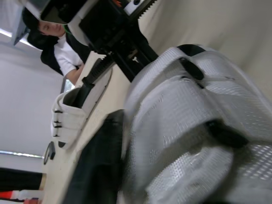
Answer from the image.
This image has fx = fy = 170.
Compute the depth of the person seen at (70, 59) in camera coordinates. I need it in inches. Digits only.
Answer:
44.0
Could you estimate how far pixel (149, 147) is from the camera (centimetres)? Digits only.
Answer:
6.2
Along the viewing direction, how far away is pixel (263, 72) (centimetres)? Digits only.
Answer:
10.5
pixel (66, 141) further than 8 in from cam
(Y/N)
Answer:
Y.
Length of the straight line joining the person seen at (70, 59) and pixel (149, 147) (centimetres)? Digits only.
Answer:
118.4
